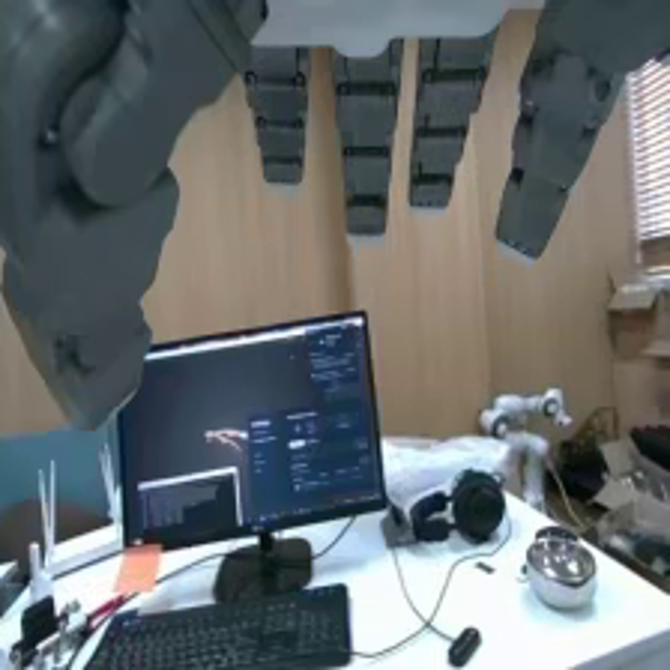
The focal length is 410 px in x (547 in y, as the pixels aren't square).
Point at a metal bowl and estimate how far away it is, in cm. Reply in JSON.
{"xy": [560, 566], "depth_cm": 69.7}
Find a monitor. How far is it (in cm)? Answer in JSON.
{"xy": [255, 435], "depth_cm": 87.2}
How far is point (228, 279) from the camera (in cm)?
261.8
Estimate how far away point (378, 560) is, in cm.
86.8
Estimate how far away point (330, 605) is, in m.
0.732
